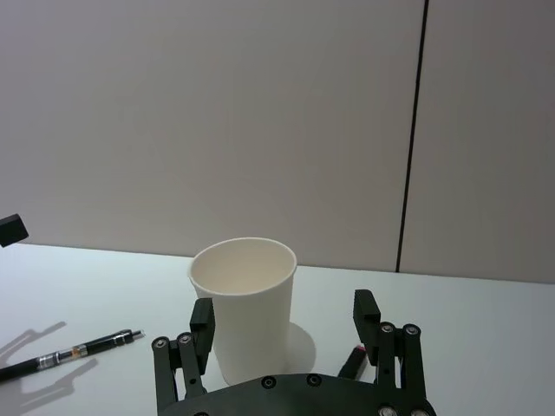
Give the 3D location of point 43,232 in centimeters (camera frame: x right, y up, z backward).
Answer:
(-37.8, -4.0, -55.2)

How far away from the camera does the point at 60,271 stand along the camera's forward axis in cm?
48.7

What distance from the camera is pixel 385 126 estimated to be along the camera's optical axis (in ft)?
1.25

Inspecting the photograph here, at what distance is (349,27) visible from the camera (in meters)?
0.35

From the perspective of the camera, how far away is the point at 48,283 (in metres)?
0.46

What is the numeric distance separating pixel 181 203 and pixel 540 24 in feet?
1.45

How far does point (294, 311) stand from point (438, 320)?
157 millimetres

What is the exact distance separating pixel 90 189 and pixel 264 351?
377 mm

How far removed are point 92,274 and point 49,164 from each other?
6.93 inches

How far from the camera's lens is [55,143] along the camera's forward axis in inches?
19.01

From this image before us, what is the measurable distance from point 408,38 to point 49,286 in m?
0.53

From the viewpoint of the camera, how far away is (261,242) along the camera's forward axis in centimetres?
31.2

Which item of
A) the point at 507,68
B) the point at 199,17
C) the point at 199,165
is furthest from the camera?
the point at 199,165

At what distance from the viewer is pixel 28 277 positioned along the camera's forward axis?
47.6 centimetres

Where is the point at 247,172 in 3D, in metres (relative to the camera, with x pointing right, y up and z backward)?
(-0.036, 0.046, -0.439)

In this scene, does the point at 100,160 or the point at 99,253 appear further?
the point at 99,253

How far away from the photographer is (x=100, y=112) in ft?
1.48

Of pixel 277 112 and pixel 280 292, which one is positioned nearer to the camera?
pixel 280 292

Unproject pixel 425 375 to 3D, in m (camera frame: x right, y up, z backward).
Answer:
(0.137, -0.153, -0.310)

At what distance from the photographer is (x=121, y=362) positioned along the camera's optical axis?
0.34 meters

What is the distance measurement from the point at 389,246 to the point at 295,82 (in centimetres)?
23.3

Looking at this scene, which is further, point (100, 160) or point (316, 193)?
point (100, 160)

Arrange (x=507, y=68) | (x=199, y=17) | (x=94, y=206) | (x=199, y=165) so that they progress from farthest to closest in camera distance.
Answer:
(x=94, y=206) > (x=199, y=165) > (x=199, y=17) > (x=507, y=68)
